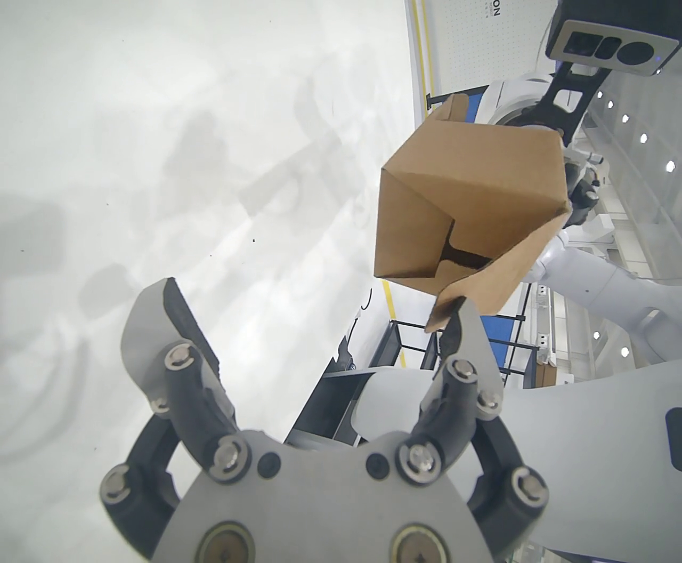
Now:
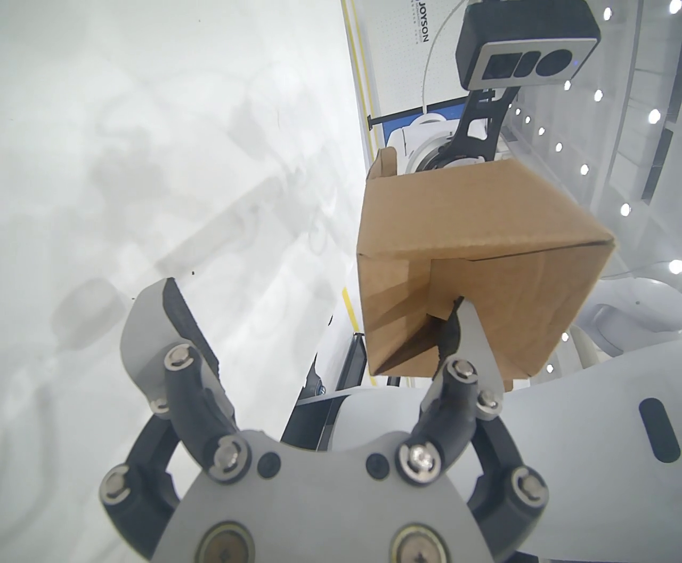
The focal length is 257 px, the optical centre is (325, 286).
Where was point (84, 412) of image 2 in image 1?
hidden
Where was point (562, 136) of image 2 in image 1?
[649, 127]
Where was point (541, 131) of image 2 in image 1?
[625, 118]
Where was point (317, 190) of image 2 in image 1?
[362, 172]
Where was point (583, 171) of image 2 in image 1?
[668, 168]
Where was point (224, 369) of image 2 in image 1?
[267, 323]
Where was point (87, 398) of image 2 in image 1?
hidden
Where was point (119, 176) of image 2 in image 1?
[199, 156]
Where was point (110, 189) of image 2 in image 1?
[193, 166]
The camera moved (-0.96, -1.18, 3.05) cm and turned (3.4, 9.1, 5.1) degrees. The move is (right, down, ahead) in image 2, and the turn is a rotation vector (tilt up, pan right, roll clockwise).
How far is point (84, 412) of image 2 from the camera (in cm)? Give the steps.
Match in image 1: hidden, so can't triangulate
Depth by eye ≈ 12.5 cm
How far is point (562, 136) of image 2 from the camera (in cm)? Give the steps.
Match in image 1: (649, 127)
Lens distortion: too large to triangulate
Depth by eye ≈ 465.7 cm
